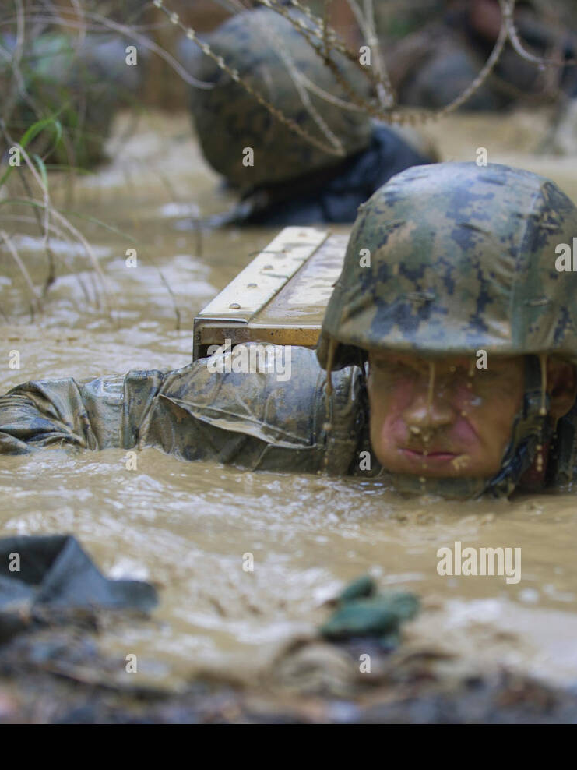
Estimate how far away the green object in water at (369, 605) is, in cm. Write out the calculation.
Opposite edges: (330, 608), (419, 608)
Actual size ≈ 15.3 cm
Size in the image = 419 - 330 = 89 px
Focal length ≈ 1020 px
Distance = focal length * actual size / size in the image = 1020 * 15.3 / 89 = 175.3 cm
